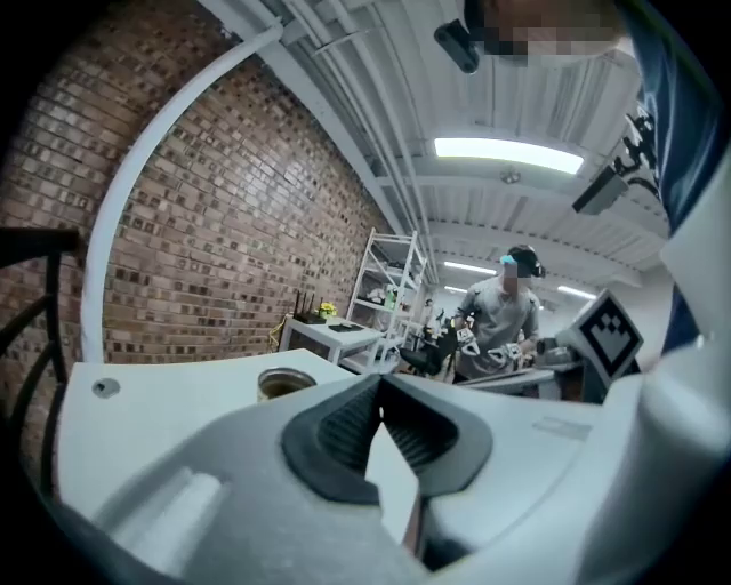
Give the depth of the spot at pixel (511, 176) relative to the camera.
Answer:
approx. 3.4 feet
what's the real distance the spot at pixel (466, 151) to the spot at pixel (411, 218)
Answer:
approx. 5.7 feet
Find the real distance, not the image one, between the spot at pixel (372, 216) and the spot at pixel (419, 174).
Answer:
approx. 2.5 feet
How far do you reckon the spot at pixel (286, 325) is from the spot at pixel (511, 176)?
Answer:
approx. 7.2 feet
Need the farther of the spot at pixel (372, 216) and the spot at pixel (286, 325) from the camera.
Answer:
the spot at pixel (372, 216)
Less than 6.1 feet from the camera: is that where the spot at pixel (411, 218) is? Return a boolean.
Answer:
false
